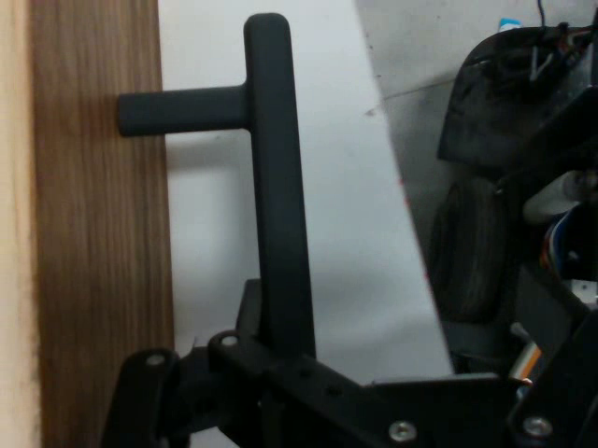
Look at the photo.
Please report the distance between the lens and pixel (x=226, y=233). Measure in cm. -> 22.4 centimetres
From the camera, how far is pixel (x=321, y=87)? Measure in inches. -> 9.2 inches
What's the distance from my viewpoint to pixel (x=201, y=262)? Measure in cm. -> 22.2 centimetres
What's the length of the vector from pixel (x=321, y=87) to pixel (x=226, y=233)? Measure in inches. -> 2.8 inches
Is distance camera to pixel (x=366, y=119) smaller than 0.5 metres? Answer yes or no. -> yes
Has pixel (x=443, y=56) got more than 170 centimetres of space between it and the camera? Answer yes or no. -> no
